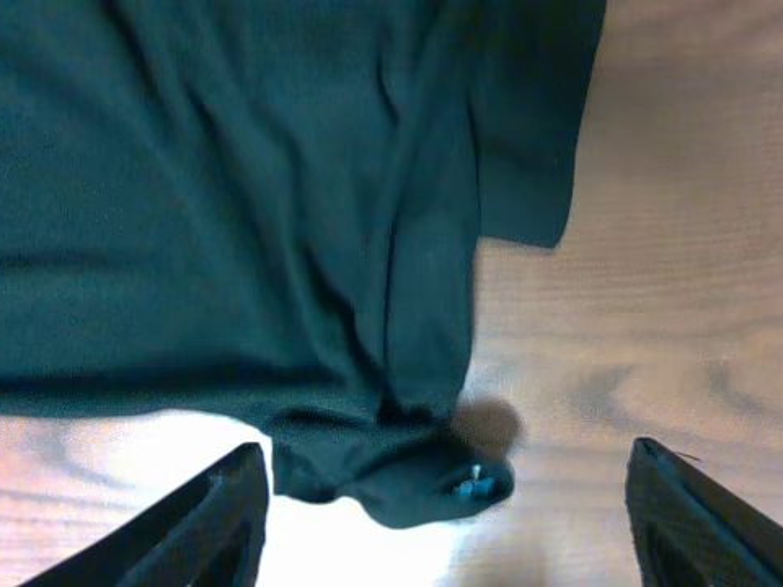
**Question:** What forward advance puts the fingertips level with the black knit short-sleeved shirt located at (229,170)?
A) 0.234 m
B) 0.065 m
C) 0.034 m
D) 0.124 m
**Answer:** A

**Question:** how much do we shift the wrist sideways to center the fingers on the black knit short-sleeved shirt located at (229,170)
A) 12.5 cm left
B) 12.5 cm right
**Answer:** A

